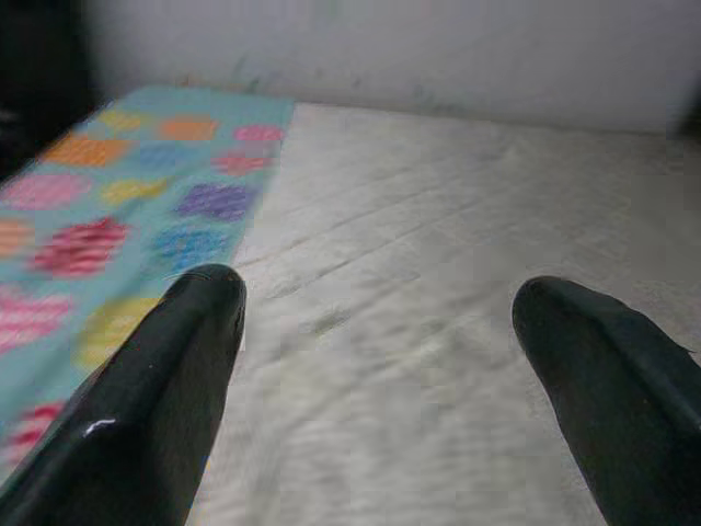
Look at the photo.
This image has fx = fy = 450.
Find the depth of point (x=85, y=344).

54.6 cm

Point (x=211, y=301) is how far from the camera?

8.4 cm

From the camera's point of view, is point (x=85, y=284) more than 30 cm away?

Yes

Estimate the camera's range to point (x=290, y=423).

49.4 cm

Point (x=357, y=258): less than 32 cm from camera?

No

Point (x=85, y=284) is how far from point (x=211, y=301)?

65.0 cm

